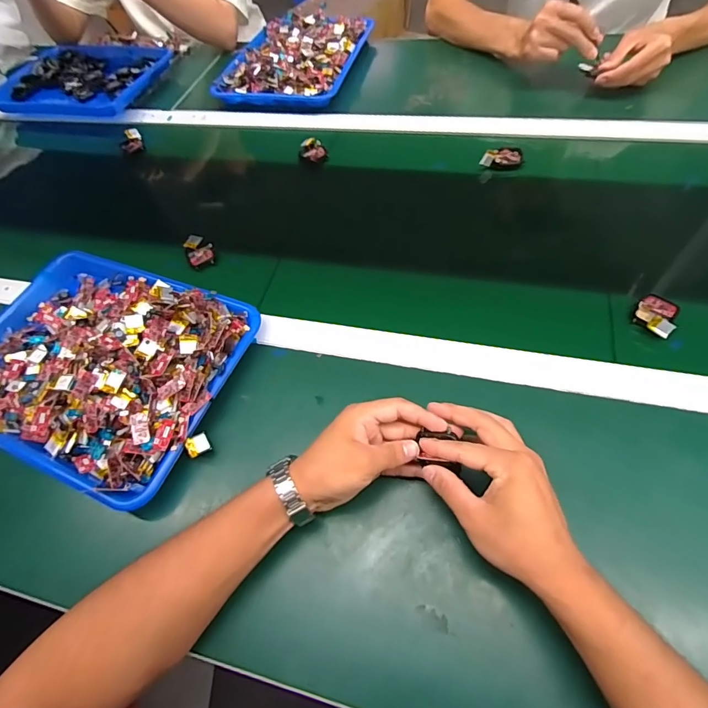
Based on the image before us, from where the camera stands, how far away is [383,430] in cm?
37.1

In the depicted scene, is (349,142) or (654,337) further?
(349,142)

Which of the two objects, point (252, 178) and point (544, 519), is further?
point (252, 178)

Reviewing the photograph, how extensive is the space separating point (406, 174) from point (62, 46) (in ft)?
2.707

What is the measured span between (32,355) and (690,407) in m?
0.718

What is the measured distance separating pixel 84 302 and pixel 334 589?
456mm

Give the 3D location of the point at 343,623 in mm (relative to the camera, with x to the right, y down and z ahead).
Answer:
(-9, 222, 343)

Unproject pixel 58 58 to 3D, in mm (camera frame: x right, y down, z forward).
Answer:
(-619, -618, 872)

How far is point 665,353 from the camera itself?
0.442 metres

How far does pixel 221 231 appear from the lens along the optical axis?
1219 mm

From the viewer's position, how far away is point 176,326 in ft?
1.541

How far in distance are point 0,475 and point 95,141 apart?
770 millimetres

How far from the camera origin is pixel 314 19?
83.0 centimetres

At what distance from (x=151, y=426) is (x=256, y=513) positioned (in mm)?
158

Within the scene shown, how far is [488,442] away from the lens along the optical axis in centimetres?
33.5

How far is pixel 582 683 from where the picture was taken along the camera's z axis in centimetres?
30.1

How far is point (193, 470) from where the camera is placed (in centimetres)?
41.3

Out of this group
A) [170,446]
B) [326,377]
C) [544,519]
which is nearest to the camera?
[544,519]

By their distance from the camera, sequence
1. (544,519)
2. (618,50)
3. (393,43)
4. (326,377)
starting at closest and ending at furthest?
(544,519) → (326,377) → (618,50) → (393,43)

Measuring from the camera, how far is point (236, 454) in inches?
16.90

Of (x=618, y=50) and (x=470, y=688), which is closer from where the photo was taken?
(x=470, y=688)

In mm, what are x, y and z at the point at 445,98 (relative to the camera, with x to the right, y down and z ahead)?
(160, -444, 725)

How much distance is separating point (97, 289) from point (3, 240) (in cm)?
93.1
